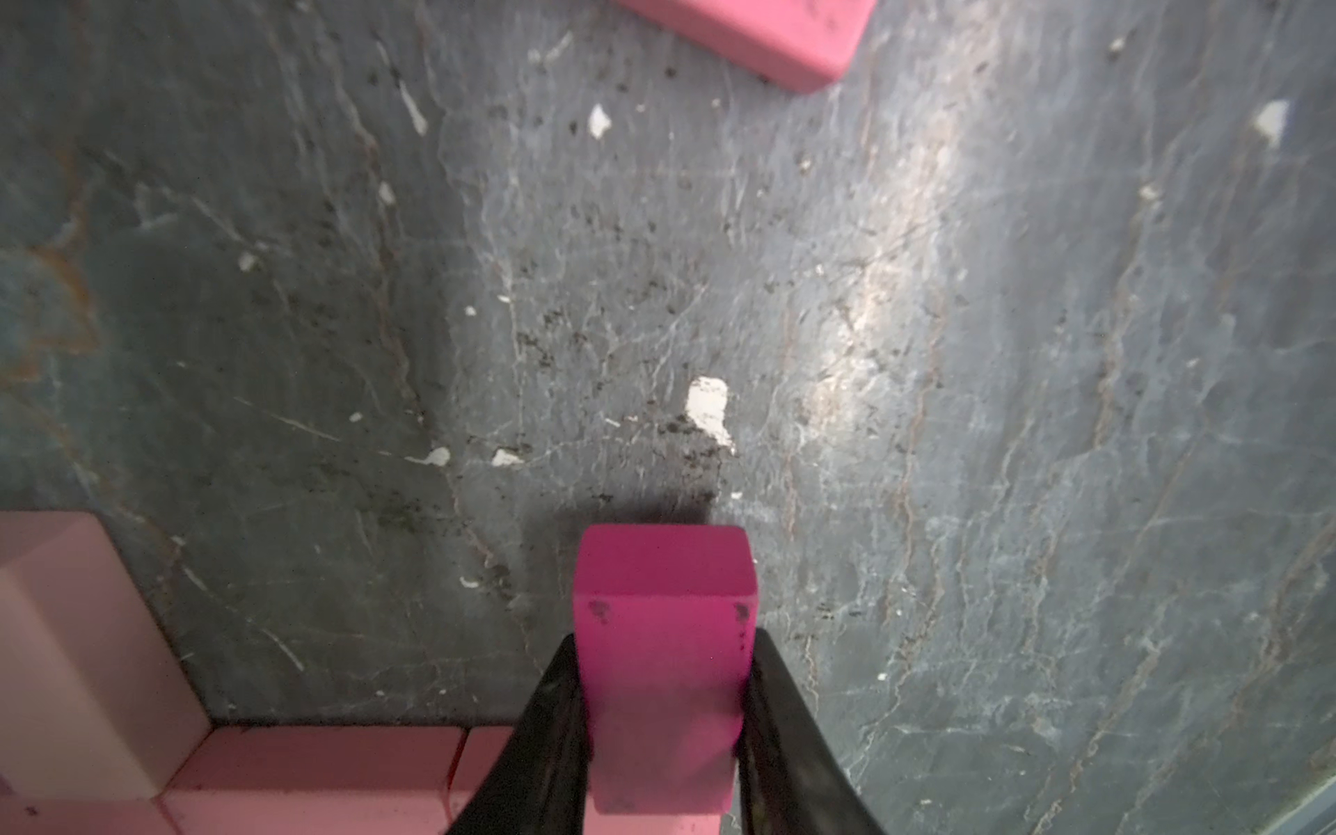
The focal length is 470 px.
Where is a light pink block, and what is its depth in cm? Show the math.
Position in the image: (266, 781)
Edge pixels: (172, 781), (449, 781)
Size in the image = 449 - 172 = 277 px
Real size ≈ 6.0 cm
Depth = focal length × real size / size in the image = 470 × 6.0 / 277 = 10.2 cm
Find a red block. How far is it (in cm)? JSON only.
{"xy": [484, 743], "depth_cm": 11.1}
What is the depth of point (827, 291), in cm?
7.6
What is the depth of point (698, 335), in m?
0.08
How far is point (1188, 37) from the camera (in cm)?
6.3
